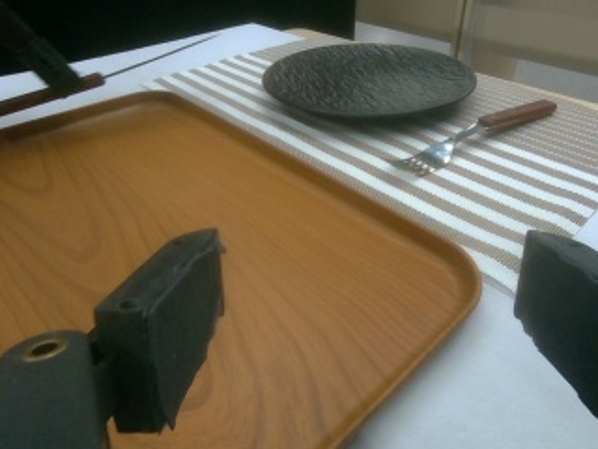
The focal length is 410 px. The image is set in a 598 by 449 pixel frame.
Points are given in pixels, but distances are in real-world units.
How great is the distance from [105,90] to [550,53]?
159.1 cm

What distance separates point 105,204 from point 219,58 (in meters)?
0.33

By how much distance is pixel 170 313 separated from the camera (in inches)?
2.79

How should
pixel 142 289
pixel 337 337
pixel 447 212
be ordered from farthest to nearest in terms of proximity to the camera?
1. pixel 447 212
2. pixel 337 337
3. pixel 142 289

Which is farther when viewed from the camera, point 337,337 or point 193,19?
point 193,19

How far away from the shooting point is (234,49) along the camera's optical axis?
22.28 inches

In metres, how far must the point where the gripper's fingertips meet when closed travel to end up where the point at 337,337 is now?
0.09

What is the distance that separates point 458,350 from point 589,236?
0.412ft

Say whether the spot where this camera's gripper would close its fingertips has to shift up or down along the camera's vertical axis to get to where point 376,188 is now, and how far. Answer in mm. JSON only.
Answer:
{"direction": "up", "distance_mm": 32}

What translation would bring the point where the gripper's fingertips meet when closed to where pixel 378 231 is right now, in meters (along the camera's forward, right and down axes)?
(0.129, 0.030, -0.003)

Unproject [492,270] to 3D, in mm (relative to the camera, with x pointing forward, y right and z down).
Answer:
(213, 105, 25)

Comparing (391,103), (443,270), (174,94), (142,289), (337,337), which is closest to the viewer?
(142,289)

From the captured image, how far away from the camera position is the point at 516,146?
316mm

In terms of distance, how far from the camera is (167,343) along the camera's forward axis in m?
0.07

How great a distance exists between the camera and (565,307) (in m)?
0.08

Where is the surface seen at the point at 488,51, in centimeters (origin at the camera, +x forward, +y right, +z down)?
(164.4, 79.9, -72.9)

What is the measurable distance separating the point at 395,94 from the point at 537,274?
336mm

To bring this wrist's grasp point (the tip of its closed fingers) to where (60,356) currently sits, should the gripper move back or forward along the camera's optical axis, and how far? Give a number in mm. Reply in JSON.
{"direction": "back", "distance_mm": 50}

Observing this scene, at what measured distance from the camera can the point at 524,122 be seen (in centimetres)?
34.8

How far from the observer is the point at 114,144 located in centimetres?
34.6

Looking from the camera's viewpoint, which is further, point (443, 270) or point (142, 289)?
point (443, 270)

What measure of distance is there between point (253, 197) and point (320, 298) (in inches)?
3.89

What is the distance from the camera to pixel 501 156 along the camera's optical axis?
30.7 cm

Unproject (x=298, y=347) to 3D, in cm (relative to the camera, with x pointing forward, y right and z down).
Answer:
(18.3, 0.0, 5.5)

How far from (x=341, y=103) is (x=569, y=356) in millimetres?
331

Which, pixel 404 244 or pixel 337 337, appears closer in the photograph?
pixel 337 337

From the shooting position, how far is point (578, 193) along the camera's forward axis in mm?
263
